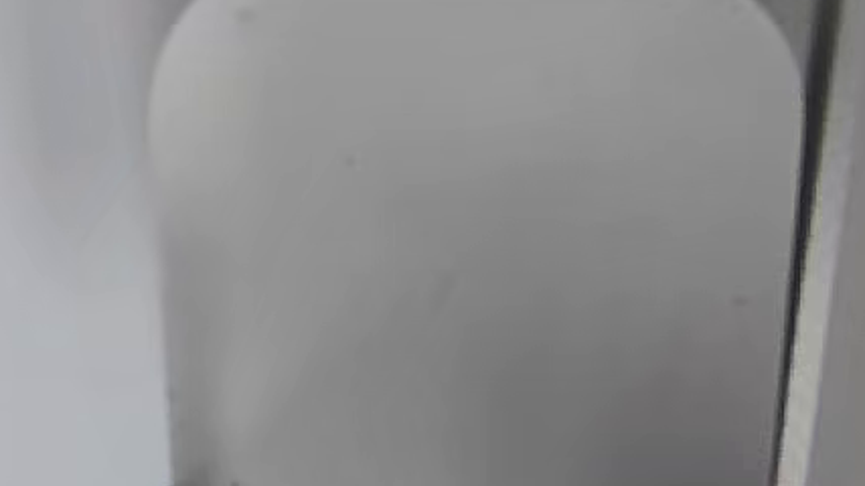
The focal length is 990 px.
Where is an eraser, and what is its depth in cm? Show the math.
Pixel: (466, 300)
Edge pixels: (173, 409), (776, 409)
Size in pixels = 776 - 173 = 603 px
Actual size: about 6.1 cm
Depth = focal length * actual size / size in pixels = 990 * 6.1 / 603 = 10.0 cm
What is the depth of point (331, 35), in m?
0.091
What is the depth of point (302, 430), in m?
0.101
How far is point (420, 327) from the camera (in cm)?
9.9
